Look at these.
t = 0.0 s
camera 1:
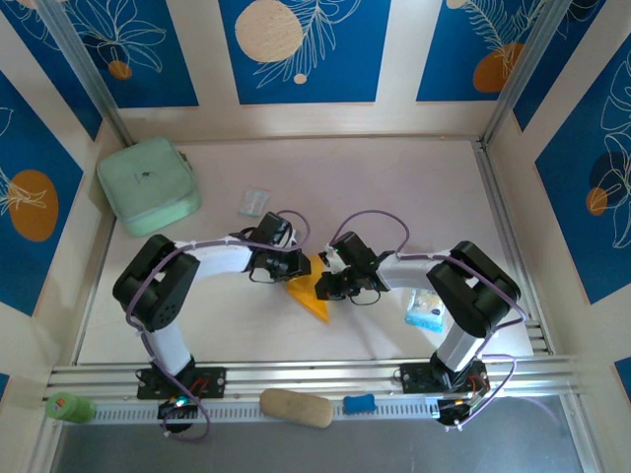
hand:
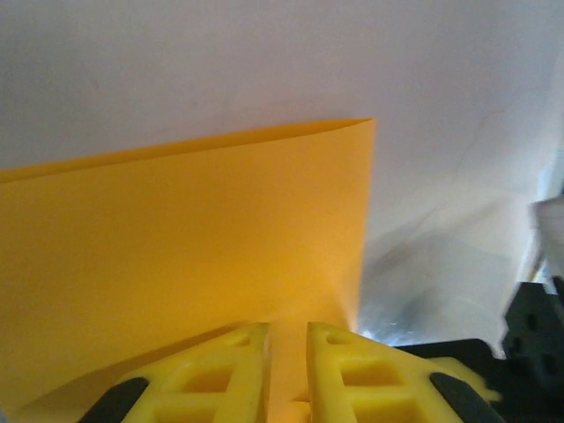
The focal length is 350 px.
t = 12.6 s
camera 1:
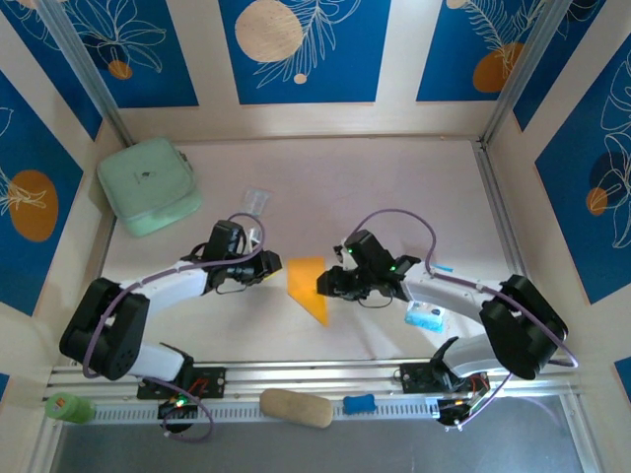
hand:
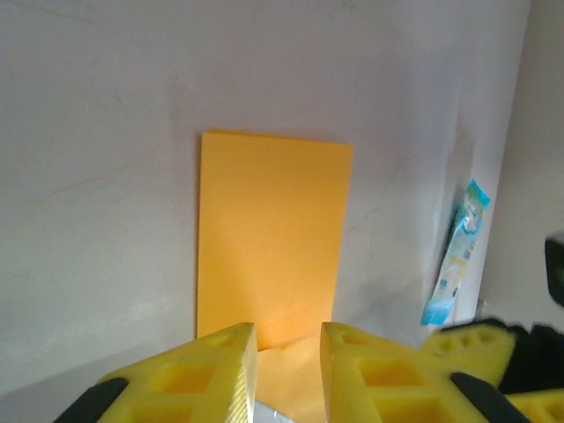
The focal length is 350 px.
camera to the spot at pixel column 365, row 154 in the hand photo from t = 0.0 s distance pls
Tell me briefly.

Roughly 0.114 m from the viewpoint.

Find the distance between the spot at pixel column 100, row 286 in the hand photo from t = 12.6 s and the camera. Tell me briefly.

Maybe 0.111 m.

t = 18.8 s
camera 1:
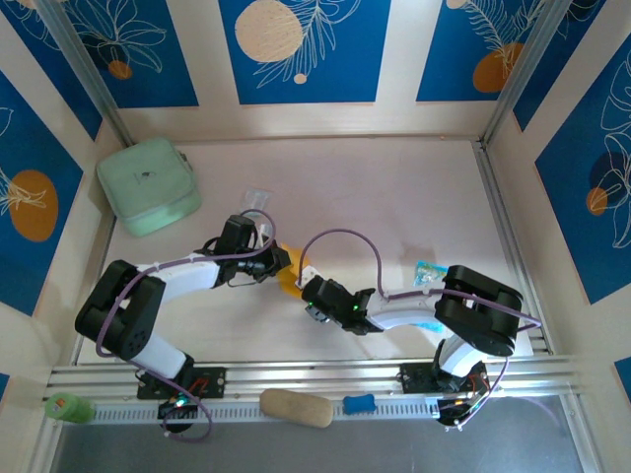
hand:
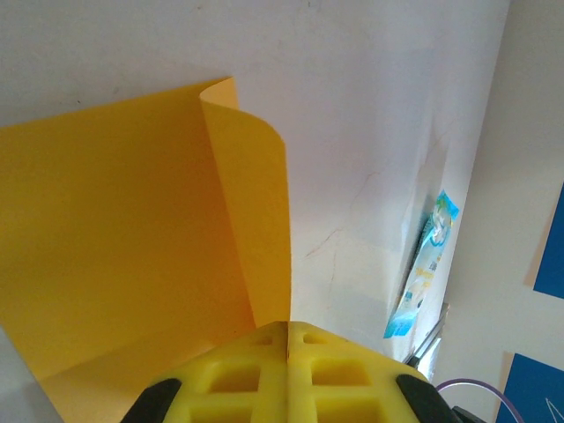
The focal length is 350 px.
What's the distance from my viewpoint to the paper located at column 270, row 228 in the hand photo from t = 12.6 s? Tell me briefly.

0.168 m, roughly.

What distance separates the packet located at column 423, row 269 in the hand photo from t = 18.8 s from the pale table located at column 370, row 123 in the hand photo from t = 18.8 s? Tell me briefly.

They're about 0.221 m apart.

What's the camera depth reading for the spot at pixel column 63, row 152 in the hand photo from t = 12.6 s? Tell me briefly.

Approximately 0.097 m.

